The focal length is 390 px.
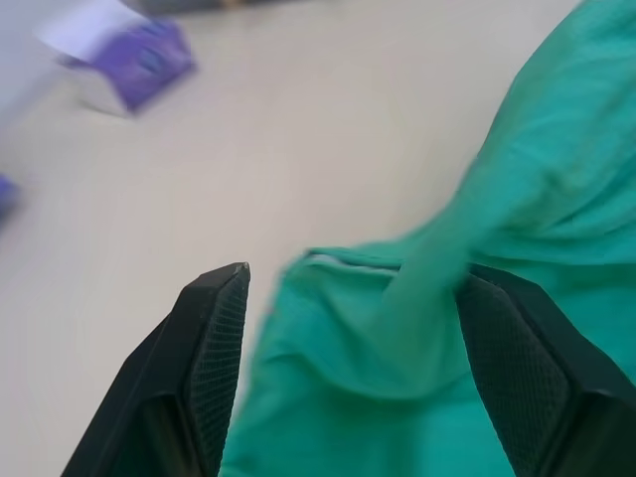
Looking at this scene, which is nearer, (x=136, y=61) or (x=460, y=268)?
(x=460, y=268)

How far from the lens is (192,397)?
0.061 meters

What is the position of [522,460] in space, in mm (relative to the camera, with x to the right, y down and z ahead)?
(36, 39, 69)

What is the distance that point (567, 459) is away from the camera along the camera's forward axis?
0.202 feet

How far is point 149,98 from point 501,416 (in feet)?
1.686

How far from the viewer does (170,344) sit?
6.6cm

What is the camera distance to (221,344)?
0.250ft

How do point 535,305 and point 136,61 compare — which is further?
point 136,61

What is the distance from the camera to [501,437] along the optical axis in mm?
76

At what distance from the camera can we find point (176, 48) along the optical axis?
489 millimetres

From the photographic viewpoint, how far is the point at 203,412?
0.216 ft

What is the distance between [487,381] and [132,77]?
0.507 m

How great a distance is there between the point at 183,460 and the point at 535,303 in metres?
0.067

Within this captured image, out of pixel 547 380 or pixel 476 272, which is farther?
pixel 476 272

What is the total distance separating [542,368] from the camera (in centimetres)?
6.3

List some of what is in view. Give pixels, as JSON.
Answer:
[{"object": "fabric", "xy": [427, 328]}]

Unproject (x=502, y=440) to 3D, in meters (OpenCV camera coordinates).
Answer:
(0.036, 0.039, 0.075)
